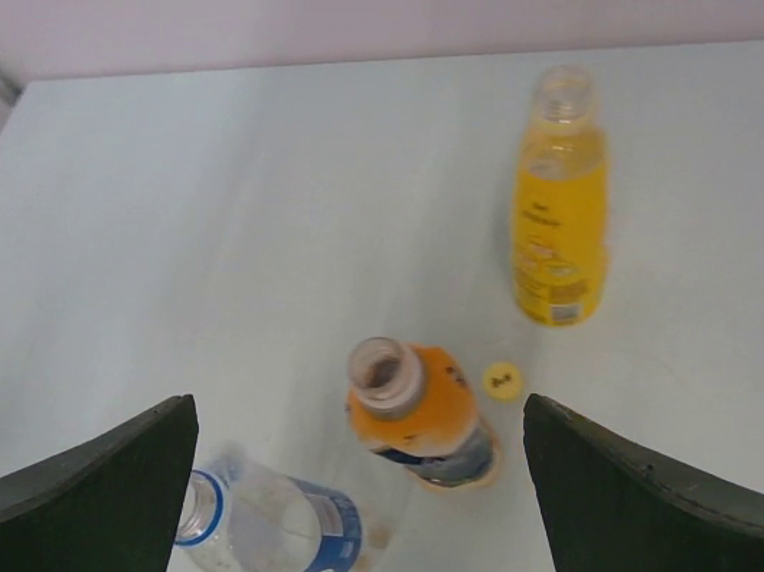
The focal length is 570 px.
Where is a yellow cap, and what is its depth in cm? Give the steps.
Location: (502, 376)
Edge pixels: (483, 381), (522, 381)
Size in the image = 522 - 483 = 39 px
Physical size ~ 2.9 cm
Depth = focal length * physical size / size in the image = 570 * 2.9 / 39 = 42.4 cm
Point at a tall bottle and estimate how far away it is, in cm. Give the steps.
Location: (560, 212)
Edge pixels: (516, 195), (606, 195)
Size in the image = 606 - 516 = 90 px
Physical size ~ 4.8 cm
Depth = focal length * physical size / size in the image = 570 * 4.8 / 90 = 30.4 cm
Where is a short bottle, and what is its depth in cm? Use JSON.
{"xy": [258, 528], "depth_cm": 25.9}
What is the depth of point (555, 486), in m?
0.126
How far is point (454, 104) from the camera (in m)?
0.554
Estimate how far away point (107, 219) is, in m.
0.649
